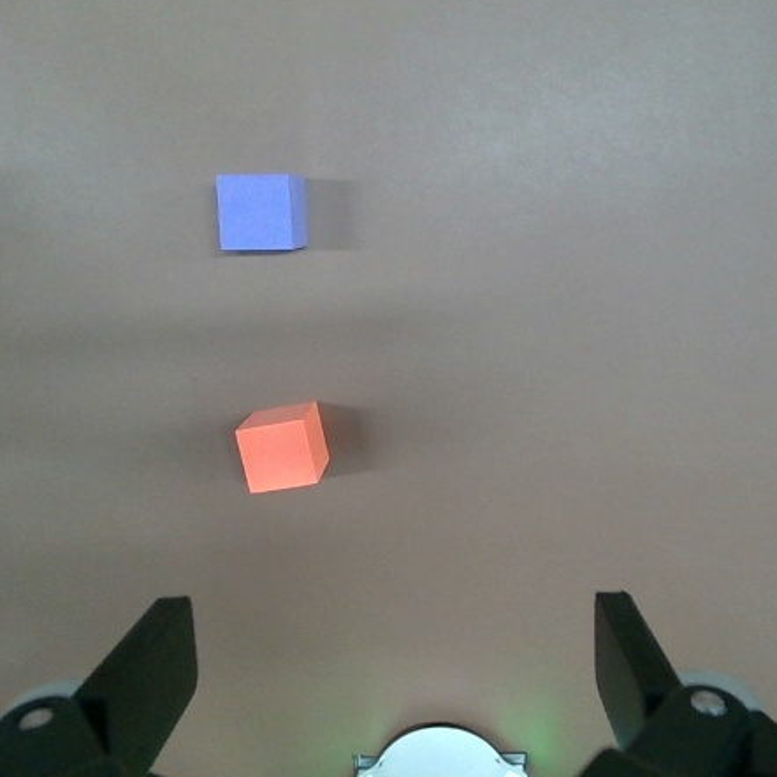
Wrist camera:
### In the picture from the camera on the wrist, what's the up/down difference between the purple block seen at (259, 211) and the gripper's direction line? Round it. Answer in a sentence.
The TCP, moving up or down in the tool frame to center on the purple block seen at (259, 211), needs to go 13 cm up.

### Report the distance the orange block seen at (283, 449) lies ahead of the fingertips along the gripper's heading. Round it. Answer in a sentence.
Looking down the gripper's axis, the fingertips are behind the orange block seen at (283, 449) by 42 cm.

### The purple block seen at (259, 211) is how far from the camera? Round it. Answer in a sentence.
From the lens, the purple block seen at (259, 211) is about 55 cm away.

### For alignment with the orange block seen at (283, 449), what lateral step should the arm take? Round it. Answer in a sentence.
The lateral shift required before the jaws line up with the orange block seen at (283, 449) is 12 cm to the left.

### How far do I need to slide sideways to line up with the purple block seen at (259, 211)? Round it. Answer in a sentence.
Compared with the fingertips, the purple block seen at (259, 211) sits off to the side by 13 cm to the left.

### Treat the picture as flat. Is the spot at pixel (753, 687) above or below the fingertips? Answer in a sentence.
In the picture, the spot at pixel (753, 687) is below the fingertips.

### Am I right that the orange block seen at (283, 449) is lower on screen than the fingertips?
No.

